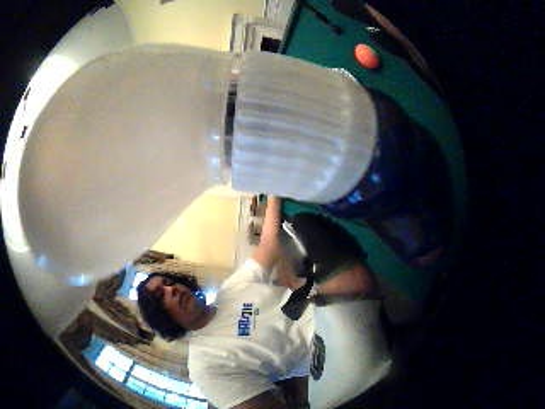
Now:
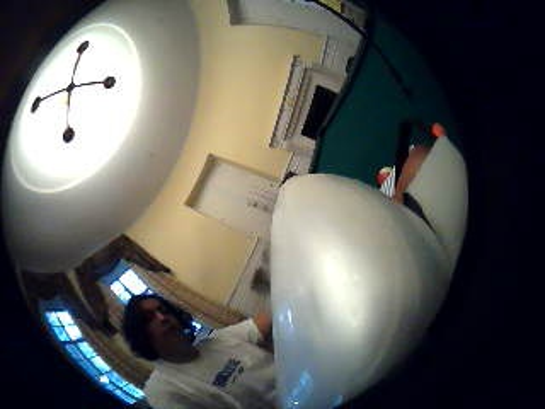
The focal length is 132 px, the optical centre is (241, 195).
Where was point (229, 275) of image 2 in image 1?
[226, 239]
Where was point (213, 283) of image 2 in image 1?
[216, 251]
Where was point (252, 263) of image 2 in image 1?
[244, 221]
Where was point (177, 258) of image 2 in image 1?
[175, 241]
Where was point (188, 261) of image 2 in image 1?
[186, 241]
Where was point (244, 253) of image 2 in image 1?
[233, 214]
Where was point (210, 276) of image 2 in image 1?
[210, 246]
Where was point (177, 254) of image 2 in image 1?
[174, 238]
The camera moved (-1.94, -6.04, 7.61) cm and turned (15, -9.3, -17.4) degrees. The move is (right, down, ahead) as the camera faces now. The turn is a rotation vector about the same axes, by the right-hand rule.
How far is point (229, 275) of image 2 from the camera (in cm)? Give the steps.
Same point in image 1: (226, 239)
Lens distortion: too large to triangulate
Depth by eye ≈ 221.9 cm
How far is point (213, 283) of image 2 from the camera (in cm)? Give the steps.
Same point in image 1: (216, 251)
Lens distortion: too large to triangulate
Depth by eye ≈ 211.0 cm
